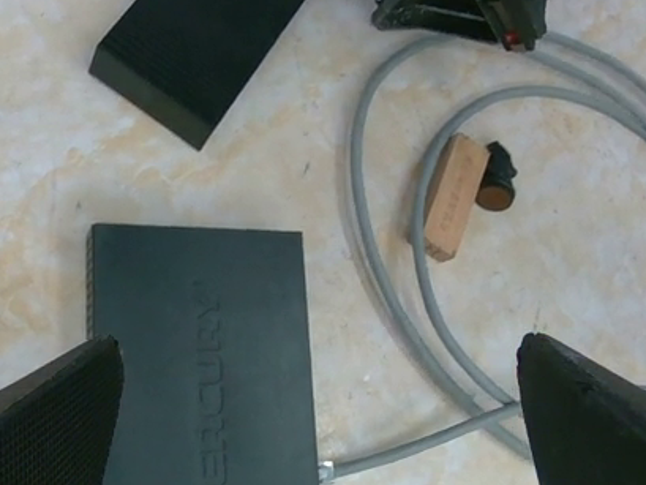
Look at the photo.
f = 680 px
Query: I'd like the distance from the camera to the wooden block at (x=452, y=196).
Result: 39.7 cm, roughly.
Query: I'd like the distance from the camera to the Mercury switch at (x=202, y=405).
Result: 29.9 cm, roughly.
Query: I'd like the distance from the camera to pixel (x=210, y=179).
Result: 35.2 cm, roughly.
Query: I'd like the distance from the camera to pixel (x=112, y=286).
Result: 29.5 cm, roughly.
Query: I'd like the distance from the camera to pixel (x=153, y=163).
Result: 34.1 cm, roughly.
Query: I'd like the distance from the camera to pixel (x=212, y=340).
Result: 30.7 cm, roughly.
